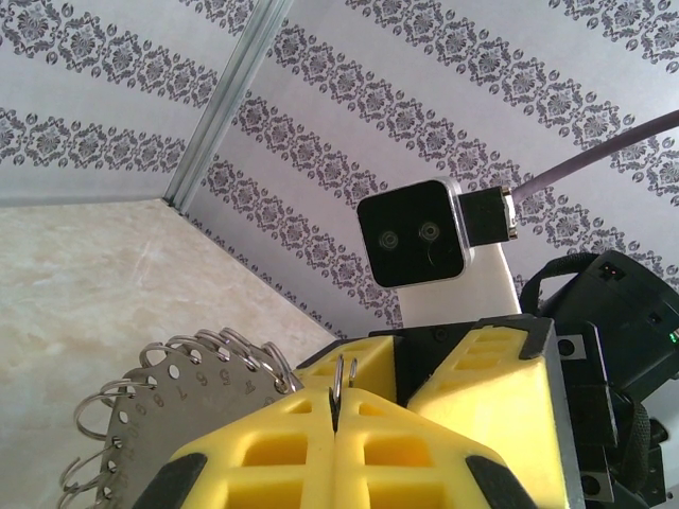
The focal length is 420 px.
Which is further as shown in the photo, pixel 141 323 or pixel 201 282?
pixel 201 282

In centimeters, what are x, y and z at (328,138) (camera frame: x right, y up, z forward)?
(-0.7, 20.6, 71.9)

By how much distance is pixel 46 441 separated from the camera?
0.980ft

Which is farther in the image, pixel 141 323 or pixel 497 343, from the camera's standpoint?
pixel 141 323

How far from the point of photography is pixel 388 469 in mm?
61

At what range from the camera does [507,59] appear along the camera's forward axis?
61.3 centimetres

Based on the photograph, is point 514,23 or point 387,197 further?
point 514,23

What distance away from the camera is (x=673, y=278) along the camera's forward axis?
0.592 m

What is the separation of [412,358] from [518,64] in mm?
598

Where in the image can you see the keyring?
(181, 408)

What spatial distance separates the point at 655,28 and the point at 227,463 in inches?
29.36

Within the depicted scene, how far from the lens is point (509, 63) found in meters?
0.613

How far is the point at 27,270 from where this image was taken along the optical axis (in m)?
0.424

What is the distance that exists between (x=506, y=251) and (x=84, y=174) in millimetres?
652

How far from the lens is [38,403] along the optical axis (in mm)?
319

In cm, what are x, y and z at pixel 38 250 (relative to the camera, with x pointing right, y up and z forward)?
(-32.6, 0.8, 45.8)

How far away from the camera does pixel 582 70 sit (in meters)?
0.586

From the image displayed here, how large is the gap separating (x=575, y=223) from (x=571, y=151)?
0.349ft
